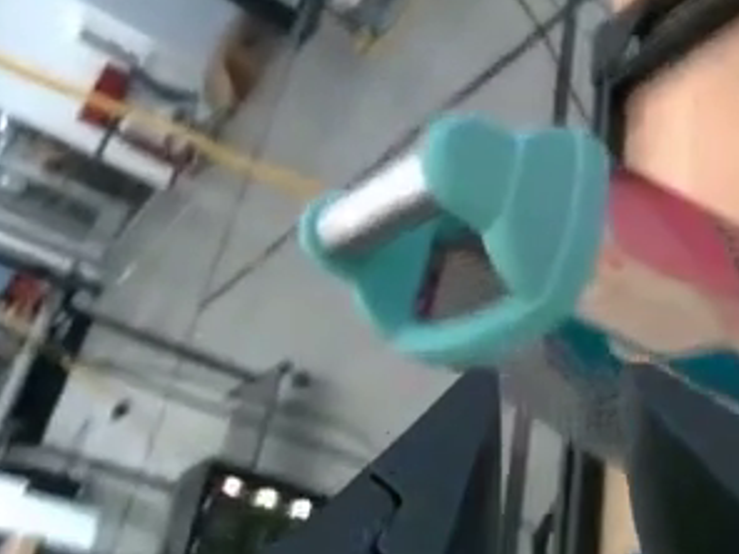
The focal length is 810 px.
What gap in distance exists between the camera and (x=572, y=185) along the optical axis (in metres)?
0.273

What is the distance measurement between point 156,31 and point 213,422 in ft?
8.698

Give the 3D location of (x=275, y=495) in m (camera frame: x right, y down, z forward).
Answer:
(-0.265, 0.642, 2.458)

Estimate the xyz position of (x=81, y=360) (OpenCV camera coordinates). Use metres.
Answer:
(-1.002, 0.292, 3.015)

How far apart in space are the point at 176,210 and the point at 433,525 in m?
6.014

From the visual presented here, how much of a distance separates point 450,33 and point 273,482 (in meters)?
2.156

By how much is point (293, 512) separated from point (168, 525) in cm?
36.2

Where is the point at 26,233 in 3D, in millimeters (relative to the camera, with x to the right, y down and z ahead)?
(-2008, -265, 5079)

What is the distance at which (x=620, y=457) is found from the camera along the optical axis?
37.2 centimetres

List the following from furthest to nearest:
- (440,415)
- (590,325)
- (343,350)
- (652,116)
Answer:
(343,350), (652,116), (590,325), (440,415)

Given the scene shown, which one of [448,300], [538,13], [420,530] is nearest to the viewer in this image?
[420,530]

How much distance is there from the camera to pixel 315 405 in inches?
125.17

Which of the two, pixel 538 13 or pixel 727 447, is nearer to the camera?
pixel 727 447

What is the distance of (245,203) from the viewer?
5.351 meters

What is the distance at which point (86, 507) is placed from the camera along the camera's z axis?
149.03 inches

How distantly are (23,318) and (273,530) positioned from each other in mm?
1136

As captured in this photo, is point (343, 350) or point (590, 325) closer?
point (590, 325)

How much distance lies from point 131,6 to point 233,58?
65.8 cm

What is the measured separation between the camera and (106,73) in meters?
5.299

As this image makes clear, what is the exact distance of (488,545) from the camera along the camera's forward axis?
0.087 m

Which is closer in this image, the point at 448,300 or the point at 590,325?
the point at 590,325

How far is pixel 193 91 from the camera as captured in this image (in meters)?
5.385

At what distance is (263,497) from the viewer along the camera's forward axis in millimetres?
2432
